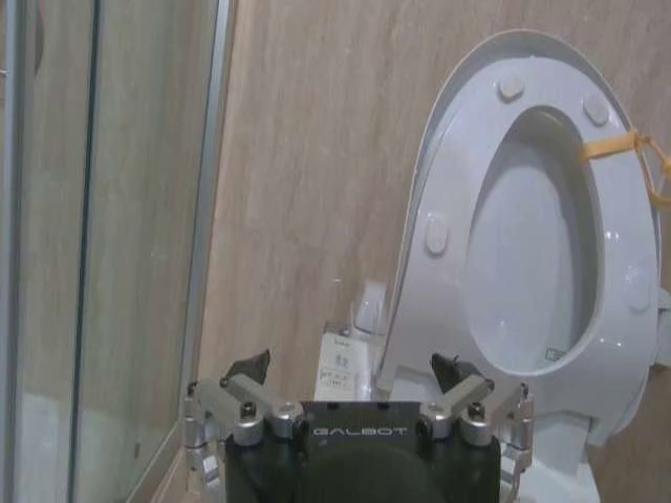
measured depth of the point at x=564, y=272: 54.5 cm
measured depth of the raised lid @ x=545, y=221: 55.4 cm
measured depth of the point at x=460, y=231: 47.8 cm
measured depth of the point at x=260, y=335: 85.3 cm
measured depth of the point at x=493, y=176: 55.3 cm
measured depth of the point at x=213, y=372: 86.6 cm
